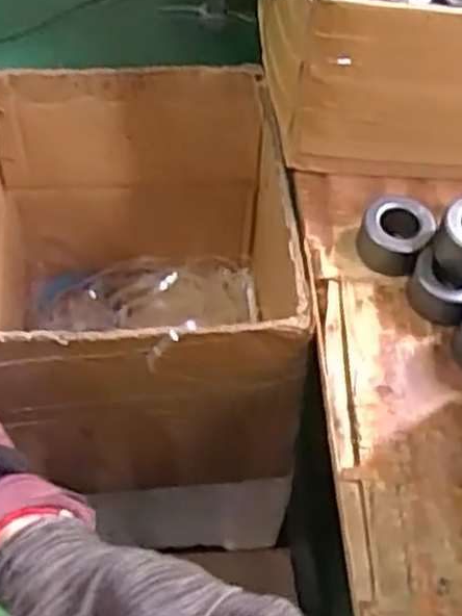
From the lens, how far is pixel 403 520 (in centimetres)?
55.6

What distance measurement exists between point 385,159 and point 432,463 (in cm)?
28.0

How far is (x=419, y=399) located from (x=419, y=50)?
0.265 metres

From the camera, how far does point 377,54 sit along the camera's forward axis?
2.041 ft

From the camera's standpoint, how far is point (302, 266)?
683 mm

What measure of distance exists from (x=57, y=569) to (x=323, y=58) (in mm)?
464

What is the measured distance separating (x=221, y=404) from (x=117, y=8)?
1.401m

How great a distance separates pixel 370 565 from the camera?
0.540m

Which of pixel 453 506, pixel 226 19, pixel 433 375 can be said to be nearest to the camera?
pixel 453 506

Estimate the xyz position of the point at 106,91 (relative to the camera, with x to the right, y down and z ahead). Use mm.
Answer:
(-124, -215, 820)

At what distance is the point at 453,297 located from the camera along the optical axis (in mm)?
627

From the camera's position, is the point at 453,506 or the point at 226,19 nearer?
the point at 453,506

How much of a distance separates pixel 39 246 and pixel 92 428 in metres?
0.294

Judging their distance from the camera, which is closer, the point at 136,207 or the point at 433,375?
the point at 433,375

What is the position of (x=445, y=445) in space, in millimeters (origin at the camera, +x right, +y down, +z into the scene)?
(164, 105, 591)

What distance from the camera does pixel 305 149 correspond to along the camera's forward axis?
2.371 ft

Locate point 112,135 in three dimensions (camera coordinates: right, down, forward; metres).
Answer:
(-0.124, -0.180, 0.858)

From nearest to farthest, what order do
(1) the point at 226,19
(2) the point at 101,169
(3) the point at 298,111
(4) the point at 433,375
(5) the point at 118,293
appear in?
(4) the point at 433,375
(3) the point at 298,111
(2) the point at 101,169
(5) the point at 118,293
(1) the point at 226,19

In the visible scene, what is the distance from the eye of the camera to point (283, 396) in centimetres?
74.5

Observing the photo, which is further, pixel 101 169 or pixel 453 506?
pixel 101 169

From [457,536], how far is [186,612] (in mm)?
320

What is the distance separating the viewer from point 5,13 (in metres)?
1.952

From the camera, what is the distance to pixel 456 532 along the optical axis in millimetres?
553
